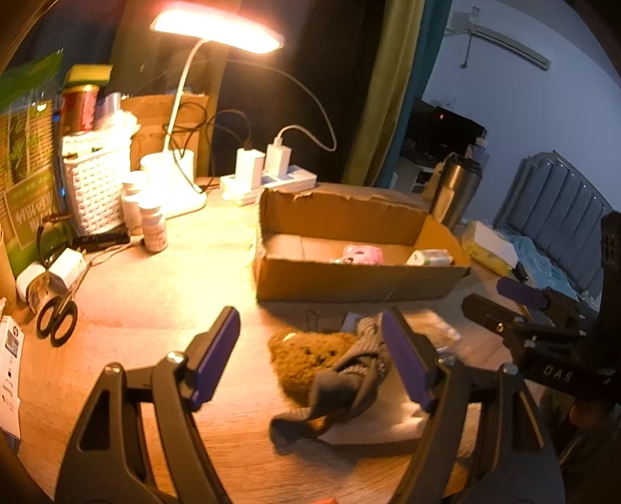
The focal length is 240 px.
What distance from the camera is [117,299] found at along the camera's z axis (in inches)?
7.07

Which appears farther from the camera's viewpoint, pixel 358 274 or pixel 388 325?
pixel 358 274

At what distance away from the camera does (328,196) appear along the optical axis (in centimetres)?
30.1

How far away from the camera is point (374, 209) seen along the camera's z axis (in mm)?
324

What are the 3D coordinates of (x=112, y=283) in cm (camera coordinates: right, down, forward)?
(-21.3, 3.6, 19.1)

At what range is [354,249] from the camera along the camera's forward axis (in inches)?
11.51

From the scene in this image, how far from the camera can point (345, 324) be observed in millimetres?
230

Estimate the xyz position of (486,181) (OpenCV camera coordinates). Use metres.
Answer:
(1.555, -0.603, 1.580)

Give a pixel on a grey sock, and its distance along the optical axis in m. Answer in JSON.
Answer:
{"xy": [349, 381], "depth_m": 0.131}

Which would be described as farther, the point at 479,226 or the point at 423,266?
the point at 479,226

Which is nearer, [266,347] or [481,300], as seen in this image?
[481,300]

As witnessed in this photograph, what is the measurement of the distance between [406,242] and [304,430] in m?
0.319

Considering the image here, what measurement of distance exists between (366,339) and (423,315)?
93 millimetres

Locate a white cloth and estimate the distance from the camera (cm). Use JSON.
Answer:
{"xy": [392, 424], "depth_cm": 13.4}

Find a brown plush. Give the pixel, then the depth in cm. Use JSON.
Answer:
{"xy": [306, 358], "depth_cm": 16.3}

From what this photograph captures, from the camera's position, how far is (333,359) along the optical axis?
16.5 cm

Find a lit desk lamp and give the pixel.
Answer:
(217, 27)

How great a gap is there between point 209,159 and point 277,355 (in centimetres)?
47.9

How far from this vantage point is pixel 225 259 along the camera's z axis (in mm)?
270

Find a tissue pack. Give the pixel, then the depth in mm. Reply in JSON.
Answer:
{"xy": [431, 256], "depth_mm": 270}

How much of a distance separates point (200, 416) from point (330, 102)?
1095mm

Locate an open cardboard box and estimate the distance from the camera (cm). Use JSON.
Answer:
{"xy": [357, 277], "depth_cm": 21.9}

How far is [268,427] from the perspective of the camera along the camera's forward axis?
0.137 meters
